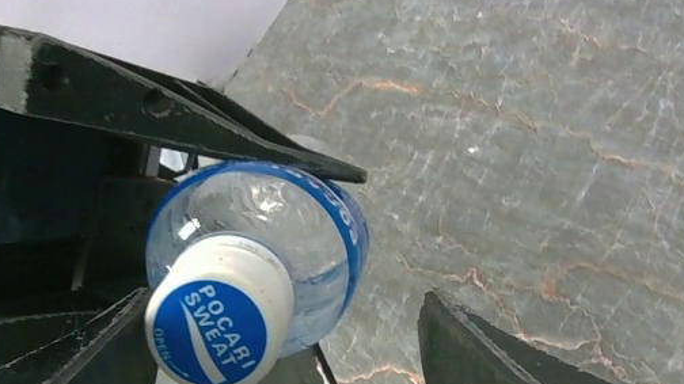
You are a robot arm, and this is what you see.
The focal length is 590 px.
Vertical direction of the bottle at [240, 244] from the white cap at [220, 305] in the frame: up
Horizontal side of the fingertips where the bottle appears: left
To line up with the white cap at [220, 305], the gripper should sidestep left.
